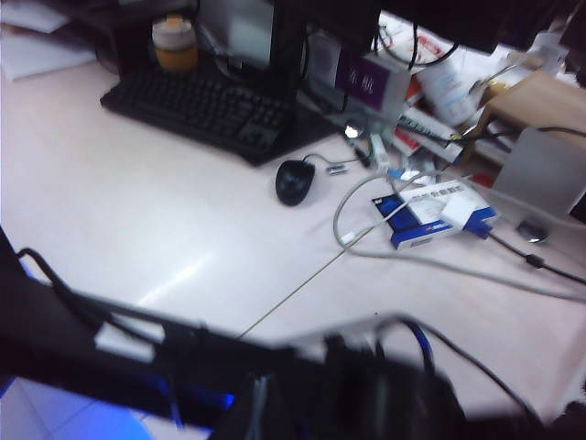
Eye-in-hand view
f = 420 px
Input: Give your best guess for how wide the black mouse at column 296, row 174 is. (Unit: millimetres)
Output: about 56 millimetres
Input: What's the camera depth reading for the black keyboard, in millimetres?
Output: about 775 millimetres
